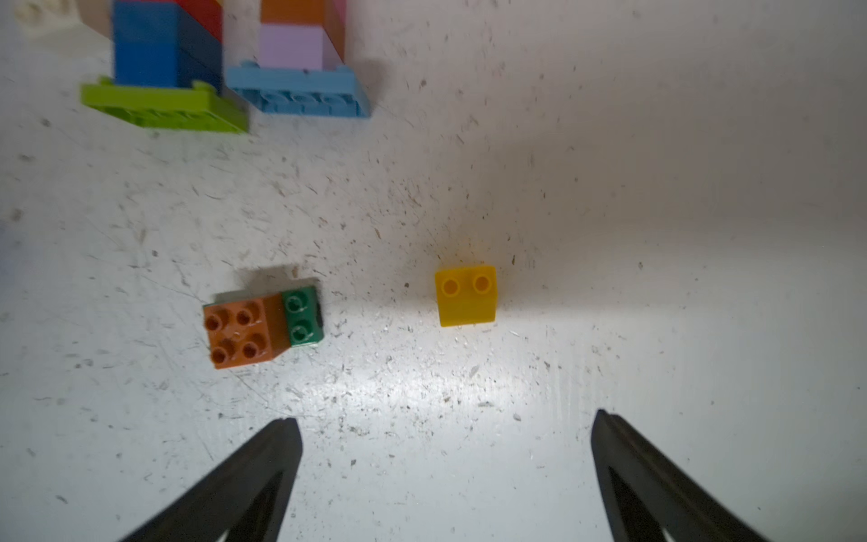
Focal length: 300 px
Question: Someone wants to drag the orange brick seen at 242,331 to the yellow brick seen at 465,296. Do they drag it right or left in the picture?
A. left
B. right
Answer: B. right

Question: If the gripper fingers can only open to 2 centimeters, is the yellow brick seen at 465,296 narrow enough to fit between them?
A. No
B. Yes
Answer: A. No

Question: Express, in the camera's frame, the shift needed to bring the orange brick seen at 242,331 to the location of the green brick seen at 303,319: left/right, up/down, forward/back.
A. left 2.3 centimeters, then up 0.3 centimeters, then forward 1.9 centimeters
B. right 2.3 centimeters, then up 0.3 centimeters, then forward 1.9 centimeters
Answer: B. right 2.3 centimeters, then up 0.3 centimeters, then forward 1.9 centimeters

